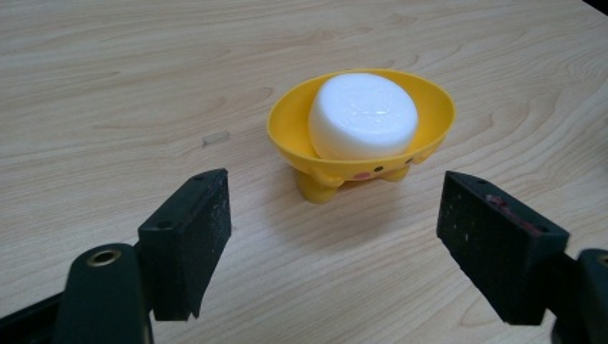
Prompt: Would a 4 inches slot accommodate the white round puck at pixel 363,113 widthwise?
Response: yep

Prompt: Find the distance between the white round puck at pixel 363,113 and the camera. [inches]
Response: The depth is 7.1 inches.

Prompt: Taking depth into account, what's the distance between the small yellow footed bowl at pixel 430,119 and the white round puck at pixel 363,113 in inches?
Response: ~2.4 inches

